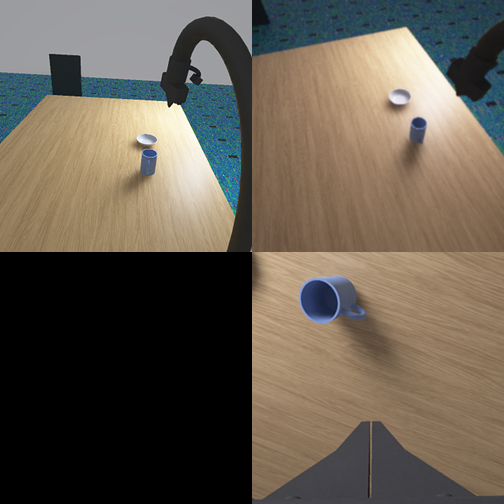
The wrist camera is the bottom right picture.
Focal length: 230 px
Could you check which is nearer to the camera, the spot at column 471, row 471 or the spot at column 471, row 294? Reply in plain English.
The spot at column 471, row 294 is closest.
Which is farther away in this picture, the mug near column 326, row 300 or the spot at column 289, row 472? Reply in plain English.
Farther: the spot at column 289, row 472
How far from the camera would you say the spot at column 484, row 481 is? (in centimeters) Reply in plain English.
About 57.5 centimetres from the camera.
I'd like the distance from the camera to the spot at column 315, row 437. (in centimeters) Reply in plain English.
Looks like 62.2 centimetres.
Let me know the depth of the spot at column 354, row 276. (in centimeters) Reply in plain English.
About 43.7 centimetres from the camera.
